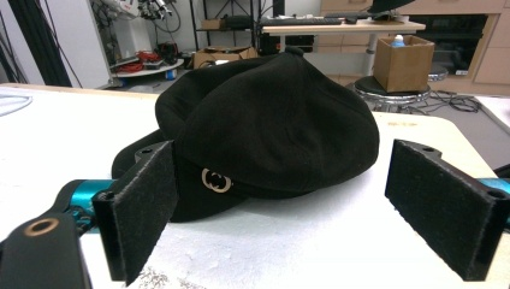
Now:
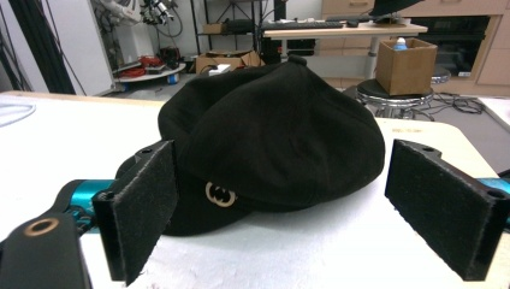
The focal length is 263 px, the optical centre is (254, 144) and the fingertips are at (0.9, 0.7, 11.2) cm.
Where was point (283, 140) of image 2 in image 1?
[278, 128]
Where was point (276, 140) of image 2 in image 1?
[271, 128]
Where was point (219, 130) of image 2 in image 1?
[215, 116]
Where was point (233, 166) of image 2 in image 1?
[229, 152]
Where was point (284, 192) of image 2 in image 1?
[279, 178]
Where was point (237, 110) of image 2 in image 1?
[233, 97]
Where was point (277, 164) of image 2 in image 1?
[272, 150]
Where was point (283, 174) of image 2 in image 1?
[278, 160]
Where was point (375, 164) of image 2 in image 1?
[369, 153]
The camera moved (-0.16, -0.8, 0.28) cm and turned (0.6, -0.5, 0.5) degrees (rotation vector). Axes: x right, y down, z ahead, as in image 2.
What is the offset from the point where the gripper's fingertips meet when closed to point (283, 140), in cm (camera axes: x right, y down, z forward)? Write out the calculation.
In image 1: (278, 128)
Lens distortion: small
With the camera's turn undone = (278, 128) rotated by (-0.6, 0.5, -0.5) degrees = (280, 131)
Shift in y = 131 - 140 = -9 px, too small to triangulate
Depth by eye ~ 22.2 cm
Right of the camera = (x - centre x) * depth / focal length = (283 - 254) * 22.2 / 263 = 2.4 cm
Down from the camera = (y - centre y) * depth / focal length = (140 - 144) * 22.2 / 263 = -0.3 cm
From the fingertips = (right, down, depth) - fingertips = (2.4, -0.3, 22.2) - (0.9, 0.7, 11.2) = (1.5, -1.0, 11.0) cm
Between the fingers? no
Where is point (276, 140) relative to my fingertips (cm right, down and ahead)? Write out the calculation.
In image 1: (271, 128)
Lens distortion: small
With the camera's turn undone = (271, 128) rotated by (-0.6, 0.5, -0.5) degrees = (273, 131)
Shift in y = 131 - 140 = -9 px, too small to triangulate
Depth by eye ~ 21.6 cm
Right of the camera = (x - centre x) * depth / focal length = (276 - 254) * 21.6 / 263 = 1.8 cm
Down from the camera = (y - centre y) * depth / focal length = (140 - 144) * 21.6 / 263 = -0.3 cm
From the fingertips = (right, down, depth) - fingertips = (1.8, -0.3, 21.6) - (0.9, 0.7, 11.2) = (0.9, -1.0, 10.4) cm
Between the fingers? no
